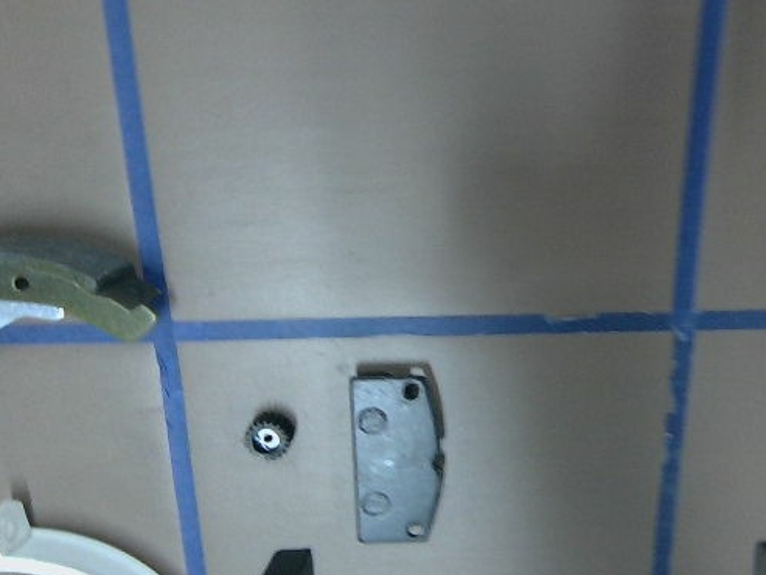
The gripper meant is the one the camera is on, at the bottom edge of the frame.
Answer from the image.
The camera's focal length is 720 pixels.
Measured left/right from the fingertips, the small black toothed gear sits 4.3 inches left.
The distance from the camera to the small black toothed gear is 13.4 inches.
